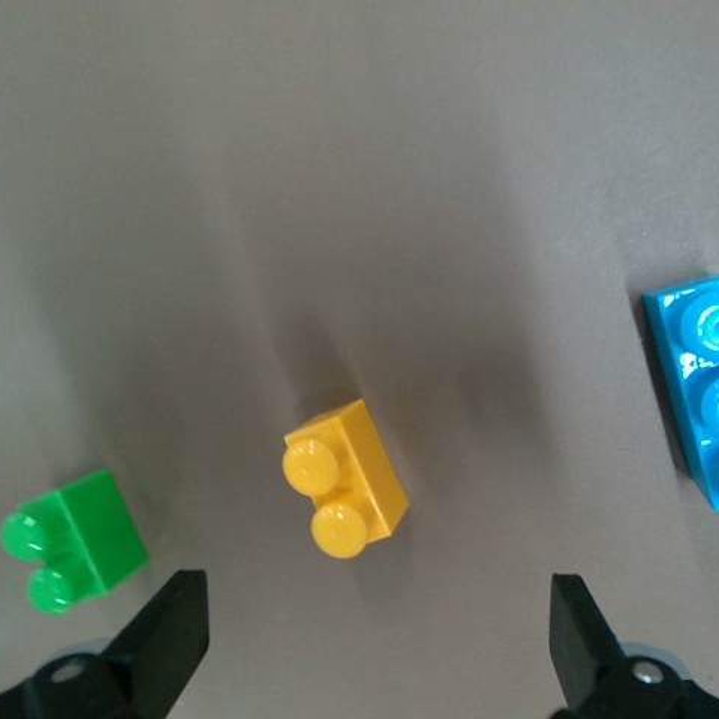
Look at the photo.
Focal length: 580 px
Operator: does the yellow block near <346, 480> sit within 4cm of the gripper's straight-ahead line?
Robot: Yes.
Operator: Can you tell me if the yellow block near <346, 480> is right or left of the green brick near <71, 542> in this shot?
Robot: Right.
